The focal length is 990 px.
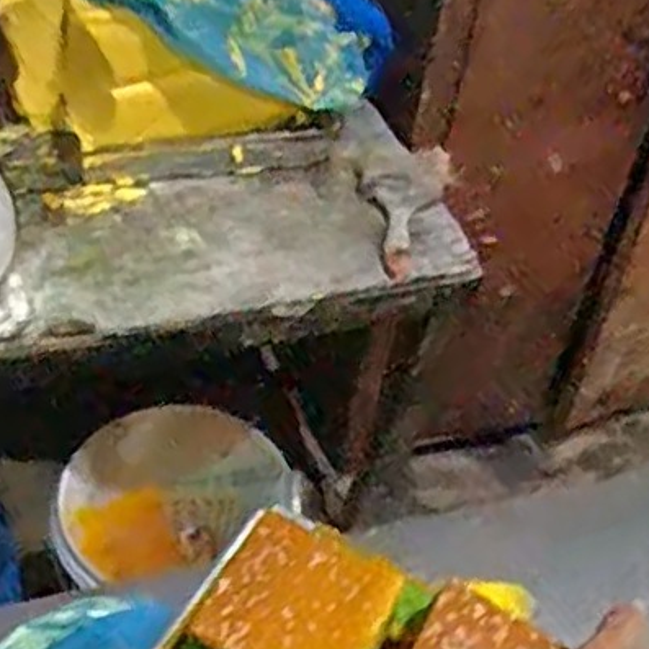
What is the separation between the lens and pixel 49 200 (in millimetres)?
1065

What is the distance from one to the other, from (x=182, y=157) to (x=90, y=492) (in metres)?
0.471

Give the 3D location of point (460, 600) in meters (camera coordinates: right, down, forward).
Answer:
(0.059, 0.121, 0.443)

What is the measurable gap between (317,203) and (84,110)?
0.288 m

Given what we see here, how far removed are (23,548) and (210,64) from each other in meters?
0.674

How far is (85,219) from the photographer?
3.524 ft

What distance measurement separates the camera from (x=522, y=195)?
1.391 m

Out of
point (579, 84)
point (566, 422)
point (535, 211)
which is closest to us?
point (579, 84)

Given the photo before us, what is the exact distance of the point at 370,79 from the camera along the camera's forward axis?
1146mm

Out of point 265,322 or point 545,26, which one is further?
point 545,26

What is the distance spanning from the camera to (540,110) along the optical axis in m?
1.279

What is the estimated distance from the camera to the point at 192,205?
1.104m

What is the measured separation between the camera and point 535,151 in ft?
4.377

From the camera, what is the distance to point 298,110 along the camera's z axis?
3.763 feet

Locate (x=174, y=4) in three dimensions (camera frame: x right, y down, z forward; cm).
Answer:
(-15.9, -33.9, 102.7)

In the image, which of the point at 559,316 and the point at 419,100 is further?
the point at 559,316

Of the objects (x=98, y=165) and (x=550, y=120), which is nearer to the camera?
(x=98, y=165)

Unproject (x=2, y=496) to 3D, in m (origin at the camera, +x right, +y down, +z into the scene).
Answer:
(-0.411, 0.219, 1.250)

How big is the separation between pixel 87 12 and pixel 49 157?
0.532ft

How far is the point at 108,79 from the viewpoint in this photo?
1.076 m

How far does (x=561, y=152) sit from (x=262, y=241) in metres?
0.495

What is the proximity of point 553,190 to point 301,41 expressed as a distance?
0.471 m

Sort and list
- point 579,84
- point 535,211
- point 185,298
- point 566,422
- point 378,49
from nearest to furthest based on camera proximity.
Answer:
point 185,298
point 378,49
point 579,84
point 535,211
point 566,422
